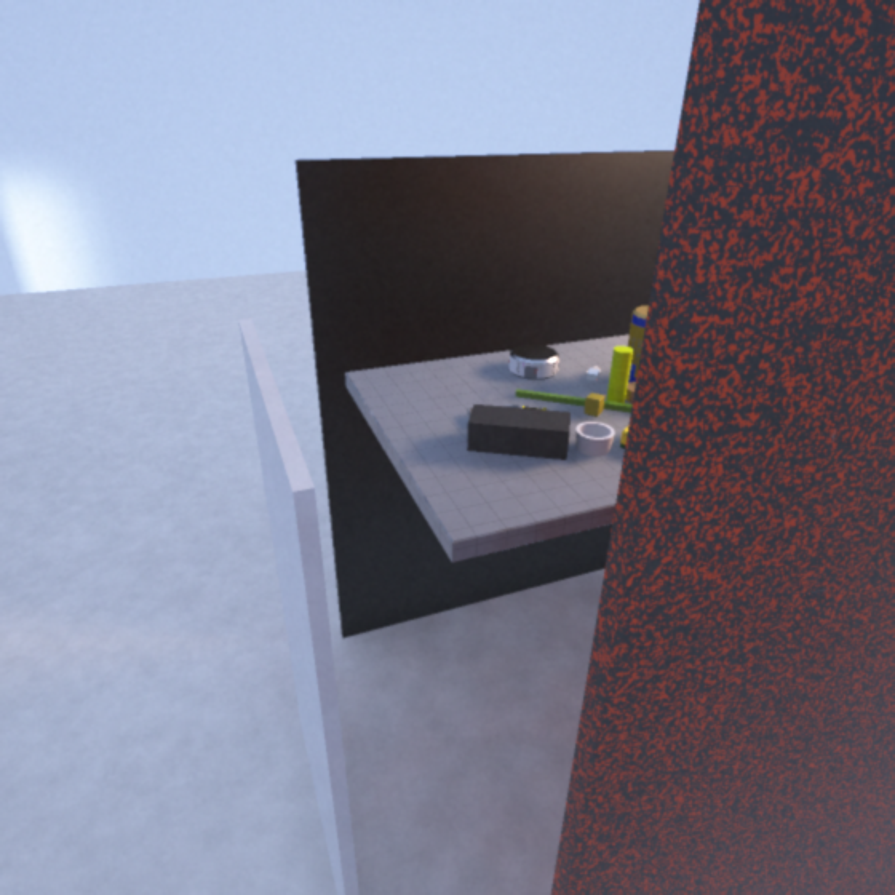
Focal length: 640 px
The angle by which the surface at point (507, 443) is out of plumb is 0°.
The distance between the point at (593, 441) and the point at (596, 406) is 12.3 cm.
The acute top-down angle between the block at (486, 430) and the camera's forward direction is 80°.
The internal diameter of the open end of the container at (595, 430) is 4.2 cm.
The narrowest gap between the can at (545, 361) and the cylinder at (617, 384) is 11.4 cm.
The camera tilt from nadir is 61°.
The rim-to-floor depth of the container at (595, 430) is 2.1 cm.
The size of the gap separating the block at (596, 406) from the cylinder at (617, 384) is 2.8 cm.
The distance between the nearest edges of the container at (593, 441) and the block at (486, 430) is 0.9 cm.
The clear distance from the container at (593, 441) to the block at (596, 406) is 7.1 cm.
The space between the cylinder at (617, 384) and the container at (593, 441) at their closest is 11.9 cm.
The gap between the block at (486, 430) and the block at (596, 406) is 8.9 cm.
